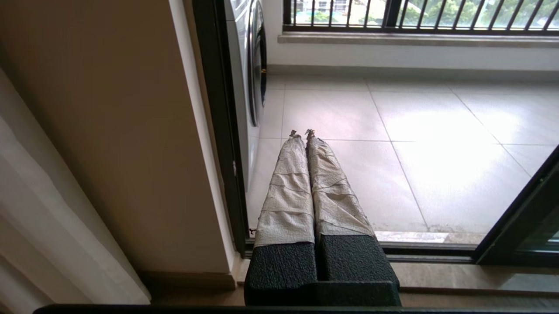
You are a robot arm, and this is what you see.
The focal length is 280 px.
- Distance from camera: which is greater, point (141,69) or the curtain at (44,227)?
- It would be the curtain at (44,227).
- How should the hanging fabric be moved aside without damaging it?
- Grasp it gently and slide it sideways.
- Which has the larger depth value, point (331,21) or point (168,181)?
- Point (331,21) is farther.
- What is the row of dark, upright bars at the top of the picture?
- A balcony railing or window guard.
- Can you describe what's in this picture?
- A gripper with two tape-wrapped fingers points through an open doorway onto a bright, tiled balcony with a dark railing and a front-loading appliance at the left.
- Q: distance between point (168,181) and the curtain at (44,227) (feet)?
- The distance is about 1.2 ft.
